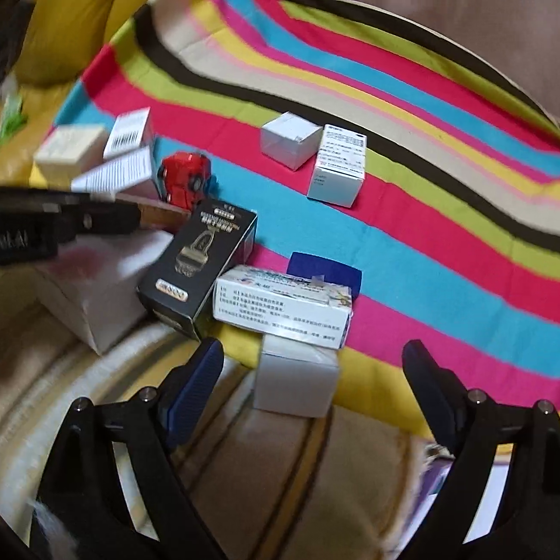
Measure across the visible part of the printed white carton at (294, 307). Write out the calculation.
True size ≈ 7.3 cm
Endpoints: (213, 289), (350, 320)
Size in the image = sqrt((350 - 213)^2 + (320 - 289)^2) = 140 px
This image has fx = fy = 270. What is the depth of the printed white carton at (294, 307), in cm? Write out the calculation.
Depth = focal length * true size / size in the image = 270 * 7.3 / 140 = 14.1 cm
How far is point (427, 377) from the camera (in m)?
0.082
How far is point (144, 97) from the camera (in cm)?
25.8
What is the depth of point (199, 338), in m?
0.140
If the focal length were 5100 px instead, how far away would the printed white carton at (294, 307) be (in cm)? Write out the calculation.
Depth = focal length * true size / size in the image = 5100 * 7.3 / 140 = 265.9 cm
